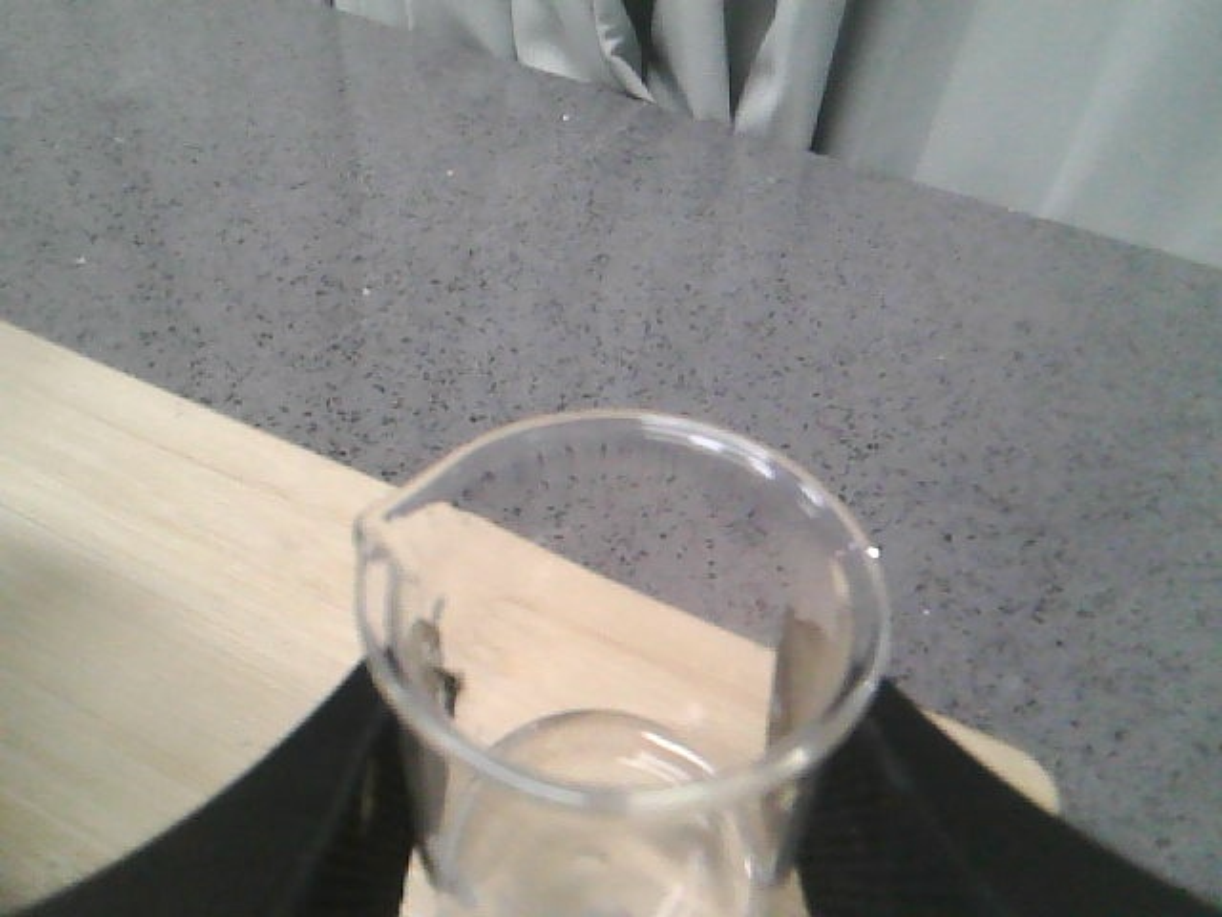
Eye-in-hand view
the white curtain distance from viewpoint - 40.8 cm
